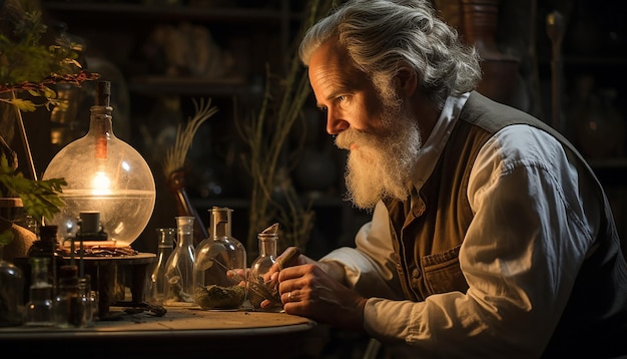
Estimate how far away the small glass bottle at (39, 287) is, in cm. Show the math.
Edge pixels: (39, 257), (39, 325)
Physical size ≈ 12.0 cm
Size in the image = 325 - 257 = 68 px
Focal length ≈ 1030 px
Depth = focal length · physical size / size in the image = 1030 · 12.0 / 68 = 181.8 cm
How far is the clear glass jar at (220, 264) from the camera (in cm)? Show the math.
Edge pixels: (220, 207), (220, 309)
Physical size ≈ 22.6 cm
Size in the image = 309 - 207 = 102 px
Depth = focal length · physical size / size in the image = 1030 · 22.6 / 102 = 228.2 cm
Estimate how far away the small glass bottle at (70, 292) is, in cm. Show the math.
Edge pixels: (70, 265), (70, 327)
Physical size ≈ 11.0 cm
Size in the image = 327 - 265 = 62 px
Depth = focal length · physical size / size in the image = 1030 · 11.0 / 62 = 182.7 cm
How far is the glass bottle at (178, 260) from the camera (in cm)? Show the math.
Edge pixels: (181, 216), (178, 305)
Physical size ≈ 20.1 cm
Size in the image = √((181 - 178)² + (305 - 216)²) = 89 px
Depth = focal length · physical size / size in the image = 1030 · 20.1 / 89 = 232.6 cm
